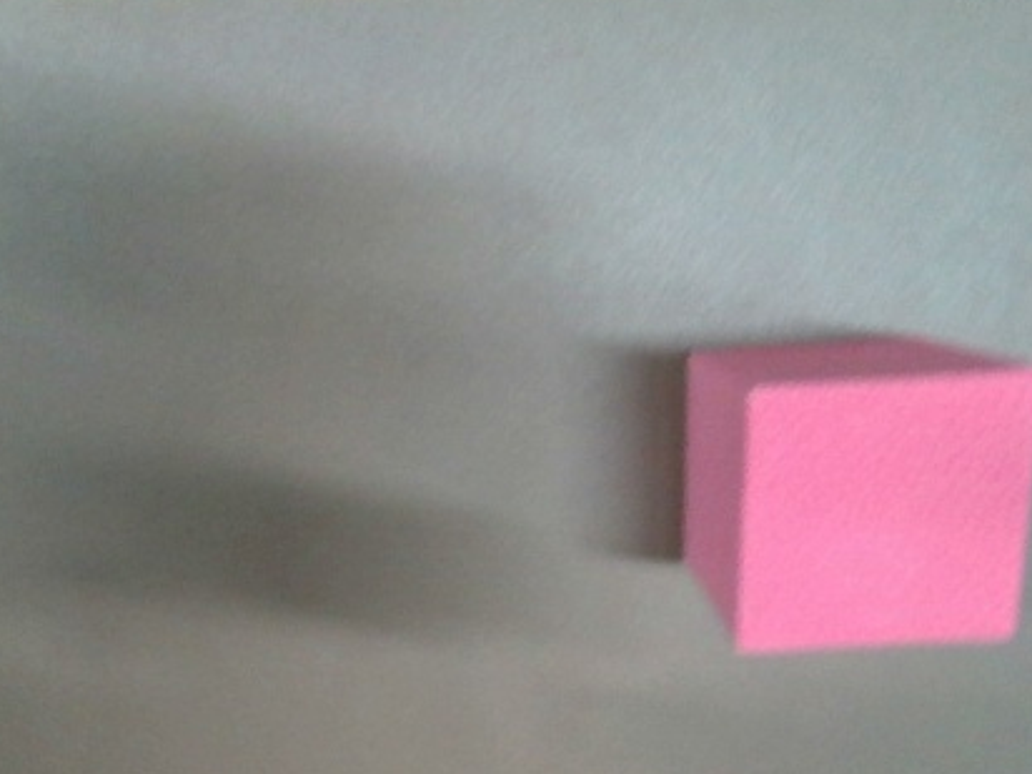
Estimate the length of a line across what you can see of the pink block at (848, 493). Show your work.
True size ≈ 7.5 cm
Endpoints: (687, 493), (1030, 493)
Size in the image = 1030 − 687 = 343 px
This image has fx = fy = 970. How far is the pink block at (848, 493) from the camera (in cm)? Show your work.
Depth = focal length × true size / size in the image = 970 × 7.5 / 343 = 21.2 cm
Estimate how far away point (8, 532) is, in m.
0.270
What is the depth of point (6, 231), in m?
0.245
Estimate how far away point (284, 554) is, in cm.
27.0
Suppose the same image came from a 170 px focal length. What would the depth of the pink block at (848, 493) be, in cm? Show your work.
Depth = focal length × true size / size in the image = 170 × 7.5 / 343 = 3.7 cm
